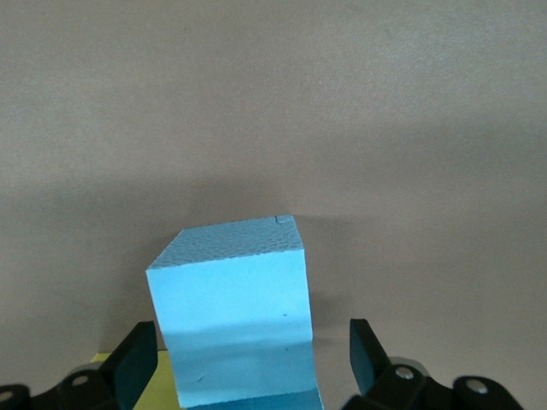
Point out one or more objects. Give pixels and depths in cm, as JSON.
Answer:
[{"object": "light blue block", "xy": [232, 313], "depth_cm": 12.3}]

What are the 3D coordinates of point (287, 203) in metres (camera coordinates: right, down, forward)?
(0.006, -0.001, 0.176)

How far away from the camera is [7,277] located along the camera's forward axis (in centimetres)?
18.0

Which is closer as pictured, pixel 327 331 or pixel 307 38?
pixel 307 38

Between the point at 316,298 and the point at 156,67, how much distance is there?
0.148 metres

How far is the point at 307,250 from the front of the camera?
18.2 centimetres

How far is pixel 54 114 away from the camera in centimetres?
16.3

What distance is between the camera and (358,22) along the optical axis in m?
0.160

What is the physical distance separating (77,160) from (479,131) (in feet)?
0.689

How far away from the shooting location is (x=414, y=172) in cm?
17.6

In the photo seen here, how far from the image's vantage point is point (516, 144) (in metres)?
0.175

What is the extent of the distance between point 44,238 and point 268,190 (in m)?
0.123

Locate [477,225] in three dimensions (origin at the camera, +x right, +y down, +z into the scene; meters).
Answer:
(0.113, 0.011, 0.184)

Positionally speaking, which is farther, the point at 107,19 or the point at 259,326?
the point at 107,19

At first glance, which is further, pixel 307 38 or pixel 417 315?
pixel 417 315

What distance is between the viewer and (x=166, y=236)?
17.7 centimetres

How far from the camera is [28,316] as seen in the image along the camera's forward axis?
185 millimetres
